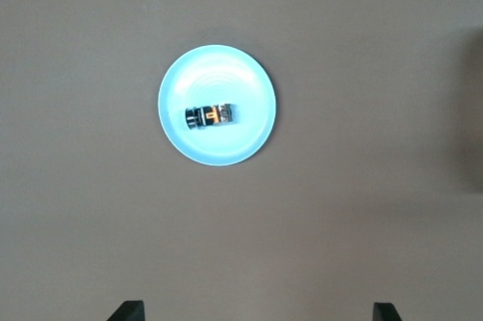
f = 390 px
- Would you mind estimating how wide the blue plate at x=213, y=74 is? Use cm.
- Looks like 18.4 centimetres.
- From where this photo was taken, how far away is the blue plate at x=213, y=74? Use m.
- Close to 0.605 metres.
